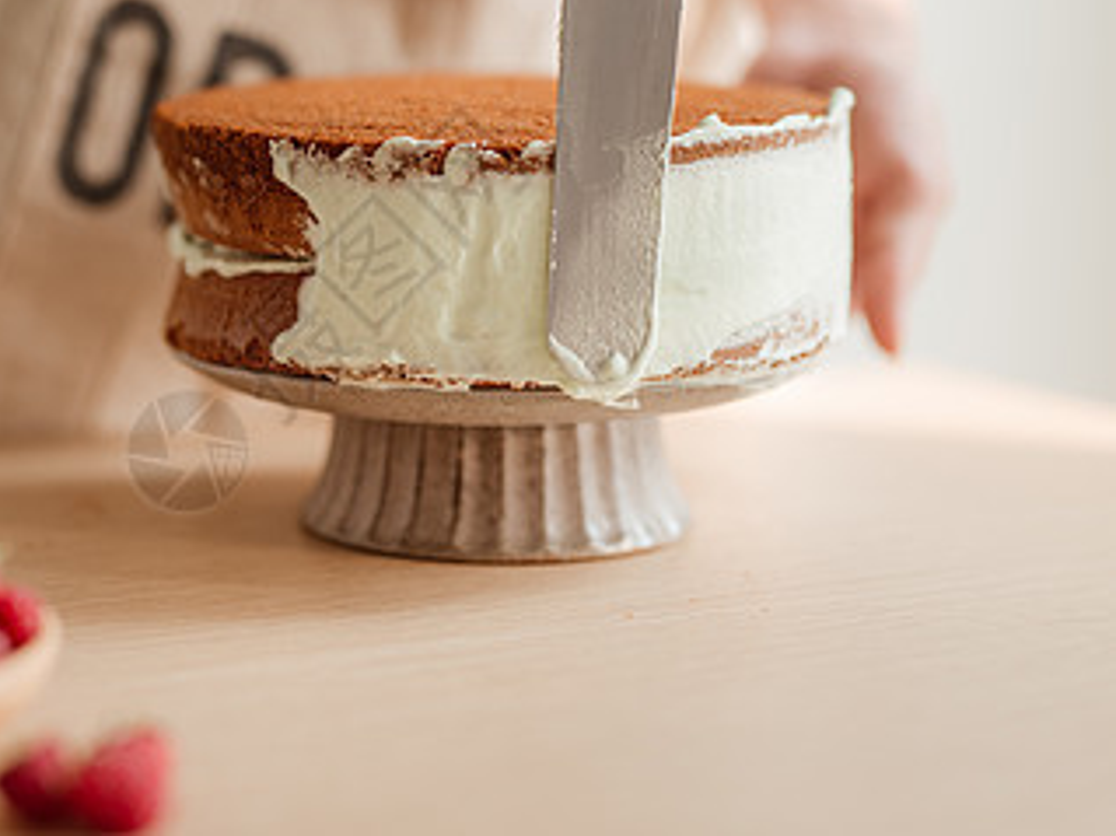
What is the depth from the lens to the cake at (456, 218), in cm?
89.2
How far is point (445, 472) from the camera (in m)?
0.94
